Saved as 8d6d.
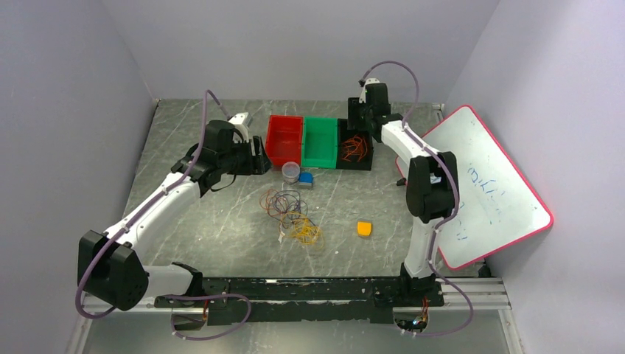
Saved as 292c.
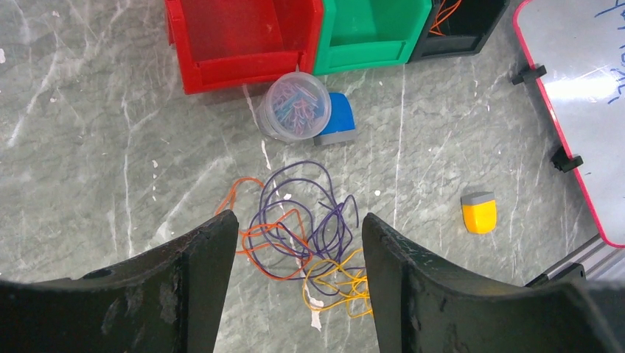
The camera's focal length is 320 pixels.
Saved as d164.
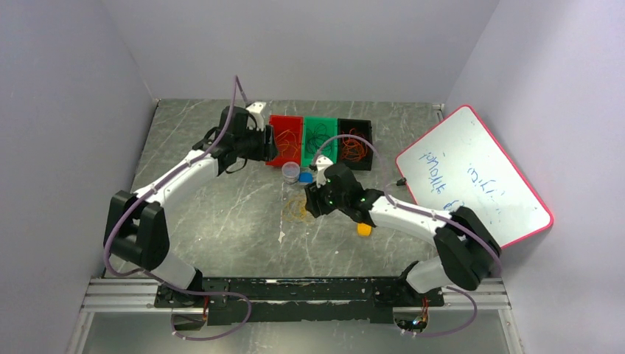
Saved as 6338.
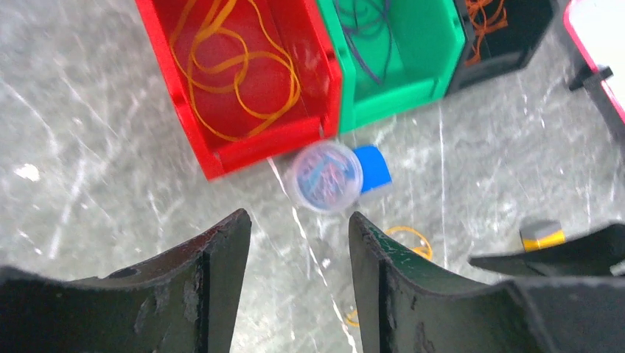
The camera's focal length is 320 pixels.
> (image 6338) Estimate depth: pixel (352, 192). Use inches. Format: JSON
{"estimate_in": 10.6}
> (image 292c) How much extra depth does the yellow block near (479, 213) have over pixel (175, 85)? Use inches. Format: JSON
{"estimate_in": 5.0}
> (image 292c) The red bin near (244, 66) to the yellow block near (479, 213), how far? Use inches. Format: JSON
{"estimate_in": 13.6}
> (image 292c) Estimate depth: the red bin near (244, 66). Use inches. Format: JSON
{"estimate_in": 10.8}
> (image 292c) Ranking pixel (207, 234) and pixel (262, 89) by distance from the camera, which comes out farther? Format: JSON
{"estimate": "pixel (262, 89)"}
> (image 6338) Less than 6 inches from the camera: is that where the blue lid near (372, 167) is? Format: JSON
{"estimate": false}
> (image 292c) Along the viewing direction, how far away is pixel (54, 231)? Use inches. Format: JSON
{"estimate_in": 10.0}
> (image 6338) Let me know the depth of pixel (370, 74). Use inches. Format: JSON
{"estimate_in": 12.8}
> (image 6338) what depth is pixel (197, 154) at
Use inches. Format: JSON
{"estimate_in": 9.1}
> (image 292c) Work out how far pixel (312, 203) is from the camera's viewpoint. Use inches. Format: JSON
{"estimate_in": 13.6}
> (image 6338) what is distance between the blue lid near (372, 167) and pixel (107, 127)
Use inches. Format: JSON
{"estimate_in": 9.3}
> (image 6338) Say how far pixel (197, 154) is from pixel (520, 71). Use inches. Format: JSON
{"estimate_in": 14.1}
